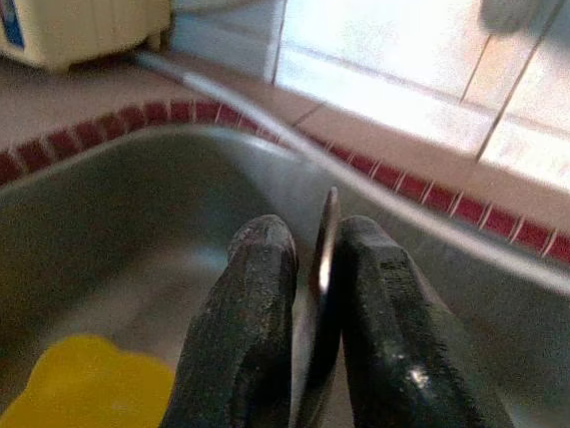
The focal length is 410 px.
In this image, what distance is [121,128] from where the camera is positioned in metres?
0.286

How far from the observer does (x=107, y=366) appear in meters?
0.249

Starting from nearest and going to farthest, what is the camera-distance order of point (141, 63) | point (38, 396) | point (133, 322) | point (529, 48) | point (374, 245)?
point (374, 245)
point (38, 396)
point (529, 48)
point (133, 322)
point (141, 63)

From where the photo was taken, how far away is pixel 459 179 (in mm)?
303

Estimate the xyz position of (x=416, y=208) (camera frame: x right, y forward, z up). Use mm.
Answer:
(87, 270, 4)

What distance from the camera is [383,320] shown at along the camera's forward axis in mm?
61

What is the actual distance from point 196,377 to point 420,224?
0.228m

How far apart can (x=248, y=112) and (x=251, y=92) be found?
46mm

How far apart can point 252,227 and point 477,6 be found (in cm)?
27.3

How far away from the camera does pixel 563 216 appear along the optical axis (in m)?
0.282

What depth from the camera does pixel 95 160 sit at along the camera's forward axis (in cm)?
27.2

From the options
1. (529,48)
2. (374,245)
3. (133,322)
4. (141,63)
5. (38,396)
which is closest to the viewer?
(374,245)

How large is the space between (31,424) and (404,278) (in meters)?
0.235

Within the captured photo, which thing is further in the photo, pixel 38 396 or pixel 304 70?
pixel 304 70

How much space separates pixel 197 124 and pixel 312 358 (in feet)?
0.874

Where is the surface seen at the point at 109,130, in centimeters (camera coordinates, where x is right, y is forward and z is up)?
(-12.5, 27.9, 5.9)

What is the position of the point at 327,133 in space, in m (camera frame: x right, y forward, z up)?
(0.033, 0.323, 0.065)

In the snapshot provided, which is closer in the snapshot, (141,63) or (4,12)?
(4,12)

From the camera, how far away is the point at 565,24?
0.259 meters

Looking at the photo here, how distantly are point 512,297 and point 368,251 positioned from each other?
0.223 meters

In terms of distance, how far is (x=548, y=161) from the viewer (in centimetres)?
30.0

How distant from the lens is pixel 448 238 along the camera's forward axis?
255 millimetres

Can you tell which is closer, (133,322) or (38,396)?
(38,396)
